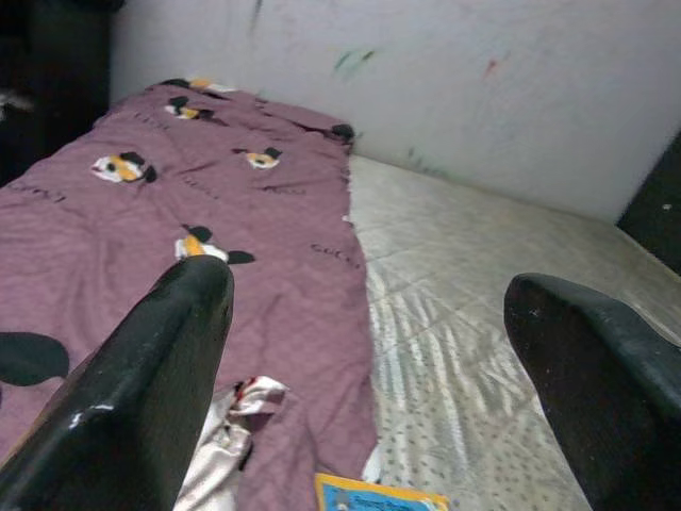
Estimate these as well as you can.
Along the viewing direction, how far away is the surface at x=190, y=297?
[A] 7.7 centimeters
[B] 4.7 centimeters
[A]
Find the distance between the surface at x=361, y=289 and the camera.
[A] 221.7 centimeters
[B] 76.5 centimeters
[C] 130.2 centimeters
[B]
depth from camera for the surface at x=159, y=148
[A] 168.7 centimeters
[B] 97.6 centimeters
[B]
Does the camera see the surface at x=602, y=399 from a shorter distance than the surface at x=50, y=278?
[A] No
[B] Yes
[B]
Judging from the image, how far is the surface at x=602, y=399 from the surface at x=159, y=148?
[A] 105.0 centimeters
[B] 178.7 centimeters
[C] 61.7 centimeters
[A]
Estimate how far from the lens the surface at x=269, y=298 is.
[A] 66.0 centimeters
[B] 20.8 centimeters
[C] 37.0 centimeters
[A]
